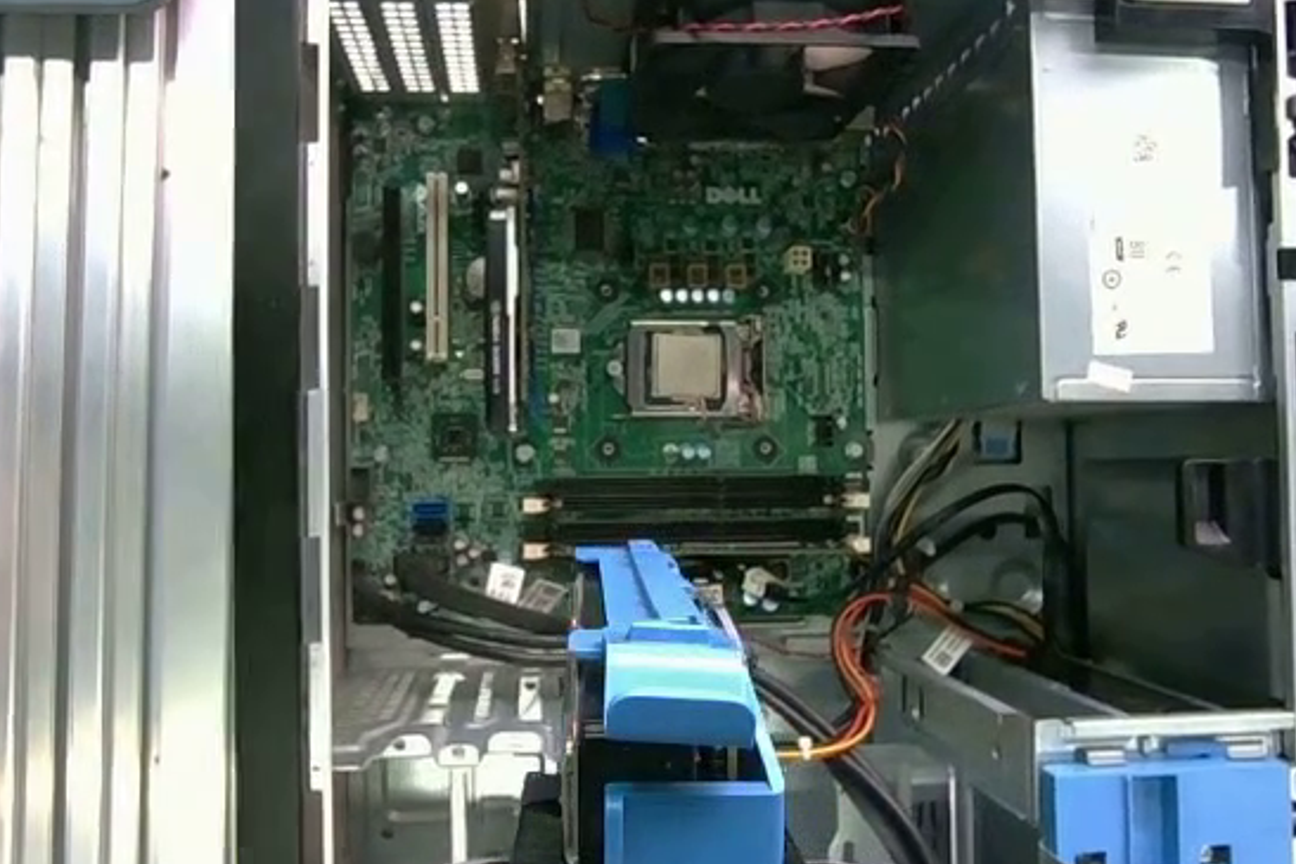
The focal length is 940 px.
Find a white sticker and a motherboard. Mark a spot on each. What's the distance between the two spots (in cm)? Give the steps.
White sticker: pixel (951, 645), depth ≈ 41.0 cm
Motherboard: pixel (607, 346), depth ≈ 44.2 cm
Difference in the image plane ≈ 20.2 cm
Depth difference = 44.2 - 41.0 = 3.2 cm
Distance = √(difference in the image plane² + depth difference²) = √(20.2² + 3.2²) = 20.5 cm
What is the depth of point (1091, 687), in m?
0.374
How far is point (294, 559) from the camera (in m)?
0.276
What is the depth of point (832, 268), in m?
0.450
